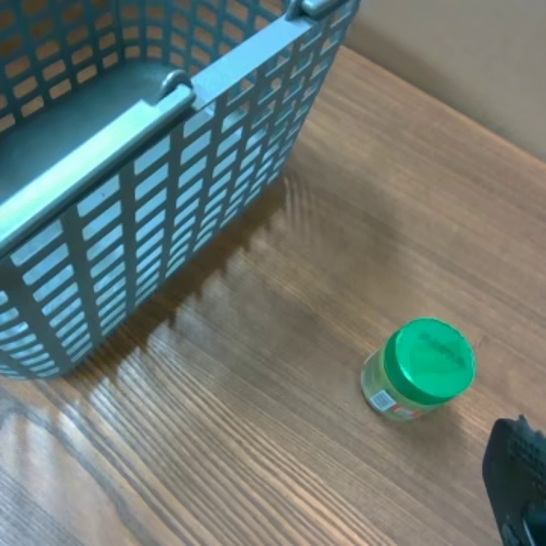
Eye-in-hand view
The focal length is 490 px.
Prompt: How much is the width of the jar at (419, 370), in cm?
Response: 6.3 cm

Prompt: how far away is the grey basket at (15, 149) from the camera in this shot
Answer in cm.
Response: 50.7 cm

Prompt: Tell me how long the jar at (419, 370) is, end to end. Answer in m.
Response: 0.098 m

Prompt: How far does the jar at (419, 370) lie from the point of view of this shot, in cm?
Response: 37.4 cm

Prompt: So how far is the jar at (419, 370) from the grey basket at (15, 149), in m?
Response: 0.441 m

